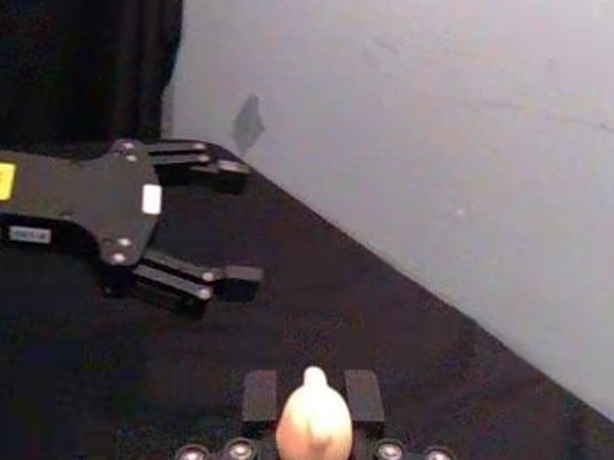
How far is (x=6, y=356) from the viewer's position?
43.6 centimetres

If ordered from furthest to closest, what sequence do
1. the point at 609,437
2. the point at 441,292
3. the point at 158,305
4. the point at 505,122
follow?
the point at 441,292 → the point at 505,122 → the point at 609,437 → the point at 158,305

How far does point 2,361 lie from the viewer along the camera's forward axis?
1.417 feet

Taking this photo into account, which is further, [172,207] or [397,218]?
[172,207]

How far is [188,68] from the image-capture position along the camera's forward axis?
3.087 feet

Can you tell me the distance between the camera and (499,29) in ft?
1.675

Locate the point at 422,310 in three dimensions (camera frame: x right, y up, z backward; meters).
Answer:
(0.090, -0.063, -0.560)

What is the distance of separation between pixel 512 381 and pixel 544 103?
0.634 feet

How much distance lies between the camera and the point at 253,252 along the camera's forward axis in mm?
621

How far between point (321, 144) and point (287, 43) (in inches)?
4.74

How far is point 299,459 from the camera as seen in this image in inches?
5.66

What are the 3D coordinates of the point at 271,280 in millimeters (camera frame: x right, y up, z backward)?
(-29, -41, -578)

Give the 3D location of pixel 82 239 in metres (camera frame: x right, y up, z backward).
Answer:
(-0.106, -0.005, -0.327)

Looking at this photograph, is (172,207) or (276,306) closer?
(276,306)

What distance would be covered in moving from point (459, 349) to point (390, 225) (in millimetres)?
158

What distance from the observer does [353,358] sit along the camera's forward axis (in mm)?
495

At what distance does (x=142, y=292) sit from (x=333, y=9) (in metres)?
0.429

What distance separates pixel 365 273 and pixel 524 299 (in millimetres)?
136

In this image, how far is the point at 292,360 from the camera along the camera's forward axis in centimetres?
48.2

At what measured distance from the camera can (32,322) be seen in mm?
474

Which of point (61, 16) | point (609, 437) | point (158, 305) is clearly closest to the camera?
point (158, 305)

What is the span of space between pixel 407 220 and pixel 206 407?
273mm

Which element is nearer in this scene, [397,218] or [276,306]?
[276,306]
